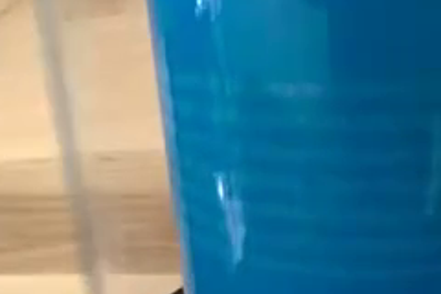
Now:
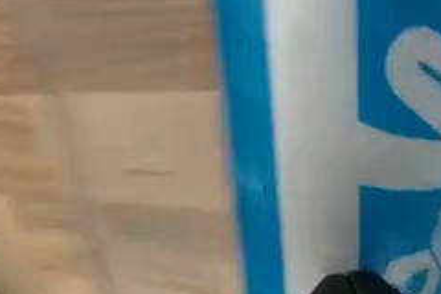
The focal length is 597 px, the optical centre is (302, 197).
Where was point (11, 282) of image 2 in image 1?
out of view
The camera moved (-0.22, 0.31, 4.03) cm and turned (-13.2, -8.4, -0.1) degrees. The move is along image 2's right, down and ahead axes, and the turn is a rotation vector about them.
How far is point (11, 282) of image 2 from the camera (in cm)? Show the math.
Same point in image 1: out of view, so can't triangulate
Depth by eye ≈ 29.2 cm
